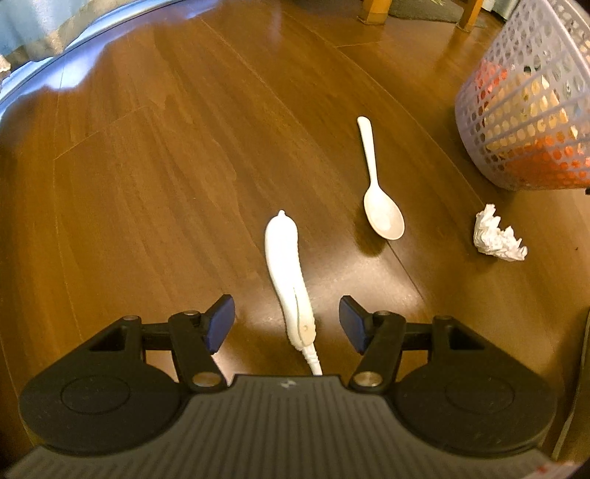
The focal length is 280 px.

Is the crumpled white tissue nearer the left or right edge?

right

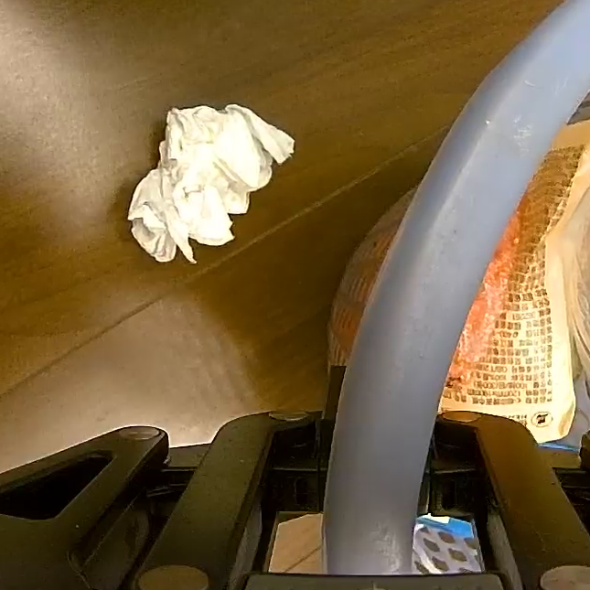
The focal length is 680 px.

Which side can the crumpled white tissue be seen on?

left

